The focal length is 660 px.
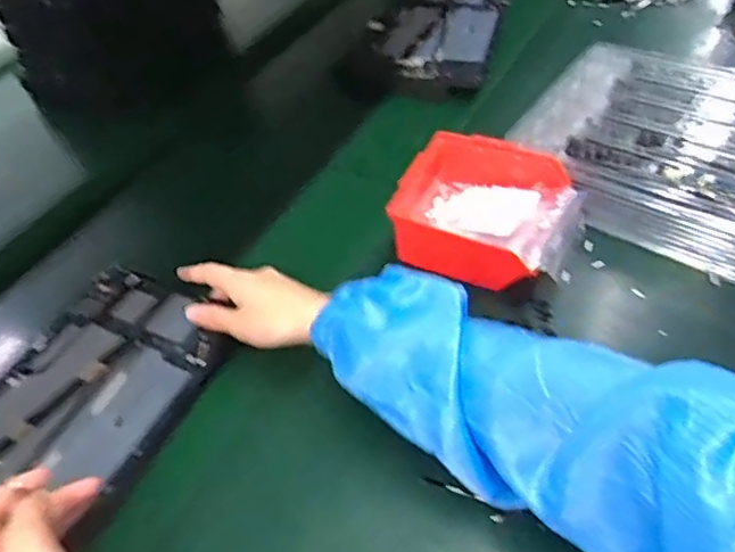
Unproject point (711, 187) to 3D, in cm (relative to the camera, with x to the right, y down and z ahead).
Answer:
(29.0, -7.5, 53.5)

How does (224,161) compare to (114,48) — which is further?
(224,161)

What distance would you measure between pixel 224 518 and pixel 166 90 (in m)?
0.564

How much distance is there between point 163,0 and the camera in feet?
2.667

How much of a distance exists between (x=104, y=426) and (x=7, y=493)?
97 millimetres

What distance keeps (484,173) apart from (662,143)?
16.3cm

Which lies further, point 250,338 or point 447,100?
point 447,100

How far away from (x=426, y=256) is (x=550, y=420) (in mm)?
226

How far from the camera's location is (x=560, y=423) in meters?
0.369

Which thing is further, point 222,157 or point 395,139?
point 222,157

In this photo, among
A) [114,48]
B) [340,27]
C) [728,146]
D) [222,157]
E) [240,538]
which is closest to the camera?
[240,538]

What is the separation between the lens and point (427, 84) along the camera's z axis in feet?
2.428

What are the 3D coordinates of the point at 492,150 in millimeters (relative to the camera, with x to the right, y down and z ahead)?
(115, -116, 596)

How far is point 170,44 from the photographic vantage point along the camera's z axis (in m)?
0.829

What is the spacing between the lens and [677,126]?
590mm

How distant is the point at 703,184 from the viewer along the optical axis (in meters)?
0.538

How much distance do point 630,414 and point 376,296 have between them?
0.183 meters

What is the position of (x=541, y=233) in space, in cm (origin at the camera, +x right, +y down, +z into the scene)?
(14.6, -3.5, 54.2)

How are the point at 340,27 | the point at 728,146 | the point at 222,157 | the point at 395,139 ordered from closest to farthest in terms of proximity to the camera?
1. the point at 728,146
2. the point at 395,139
3. the point at 222,157
4. the point at 340,27

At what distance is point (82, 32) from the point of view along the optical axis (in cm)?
74.9

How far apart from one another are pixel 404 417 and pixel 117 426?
224 mm

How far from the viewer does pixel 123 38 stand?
2.571 feet

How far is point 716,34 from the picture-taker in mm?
759
